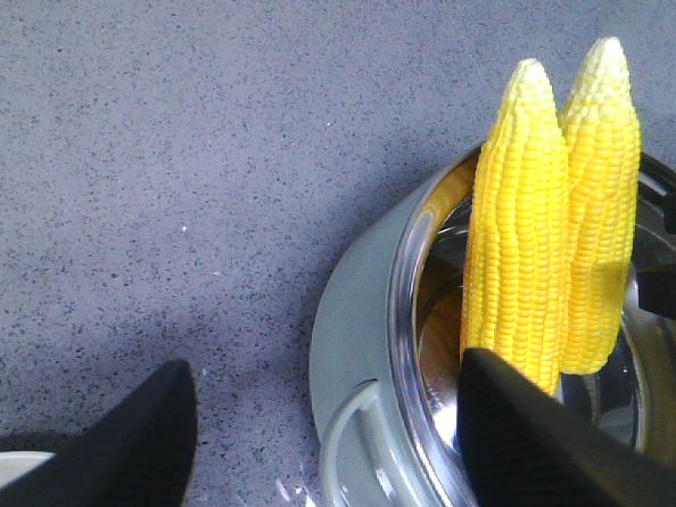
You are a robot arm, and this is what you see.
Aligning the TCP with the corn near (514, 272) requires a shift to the right.
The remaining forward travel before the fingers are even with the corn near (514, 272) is 14.2 cm.
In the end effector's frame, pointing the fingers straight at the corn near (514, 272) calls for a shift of 9.3 cm to the right and 3.7 cm down.
